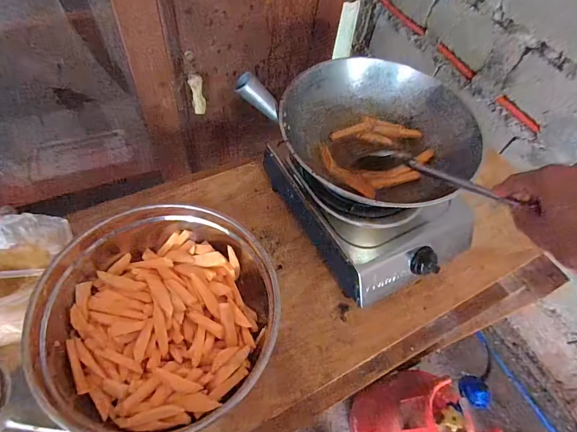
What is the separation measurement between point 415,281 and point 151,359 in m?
0.484

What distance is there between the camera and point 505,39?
1.238 metres

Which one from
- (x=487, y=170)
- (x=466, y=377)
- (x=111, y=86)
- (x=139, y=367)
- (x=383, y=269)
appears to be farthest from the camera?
(x=466, y=377)

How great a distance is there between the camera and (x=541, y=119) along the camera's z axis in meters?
1.214

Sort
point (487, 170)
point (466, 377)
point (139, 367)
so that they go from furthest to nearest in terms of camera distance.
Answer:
point (466, 377), point (487, 170), point (139, 367)

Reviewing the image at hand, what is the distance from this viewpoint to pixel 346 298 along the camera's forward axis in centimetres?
65.2

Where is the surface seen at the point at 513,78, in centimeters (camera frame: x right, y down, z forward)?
(77.2, -47.5, 125.1)

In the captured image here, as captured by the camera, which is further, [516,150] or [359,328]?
[516,150]

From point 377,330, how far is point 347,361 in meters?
0.079

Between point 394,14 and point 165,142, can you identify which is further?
point 394,14

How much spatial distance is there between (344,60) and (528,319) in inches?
57.99

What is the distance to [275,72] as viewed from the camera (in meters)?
0.935

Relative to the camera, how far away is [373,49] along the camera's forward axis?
1802 mm

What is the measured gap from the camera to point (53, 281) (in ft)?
1.518

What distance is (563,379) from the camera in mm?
1536

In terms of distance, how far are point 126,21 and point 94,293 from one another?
52.1cm

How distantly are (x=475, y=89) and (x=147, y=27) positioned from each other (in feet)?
3.982

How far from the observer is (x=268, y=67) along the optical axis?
909mm

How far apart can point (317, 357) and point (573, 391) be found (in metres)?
1.544

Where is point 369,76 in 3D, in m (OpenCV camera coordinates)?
(0.162, -0.280, 0.717)

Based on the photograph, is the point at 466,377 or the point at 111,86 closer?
the point at 111,86

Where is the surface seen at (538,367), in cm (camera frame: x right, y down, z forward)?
(109.9, 67.1, 161.2)

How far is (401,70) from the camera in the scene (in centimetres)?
70.4
